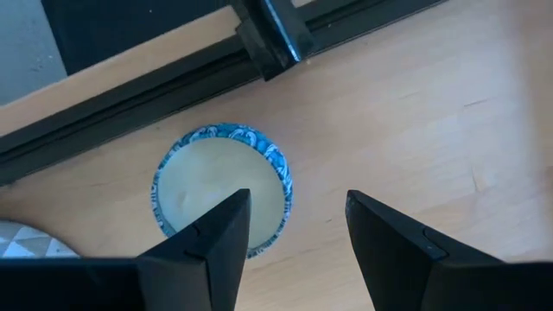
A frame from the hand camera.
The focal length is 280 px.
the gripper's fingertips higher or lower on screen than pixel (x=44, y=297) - higher
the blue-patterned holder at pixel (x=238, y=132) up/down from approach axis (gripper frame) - 0.023 meters up
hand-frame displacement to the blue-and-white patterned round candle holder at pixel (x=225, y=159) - 0.032 meters left, 0.011 meters up, 0.016 meters forward
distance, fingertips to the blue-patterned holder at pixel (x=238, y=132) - 0.039 meters
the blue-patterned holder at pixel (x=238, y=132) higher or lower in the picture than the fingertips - higher
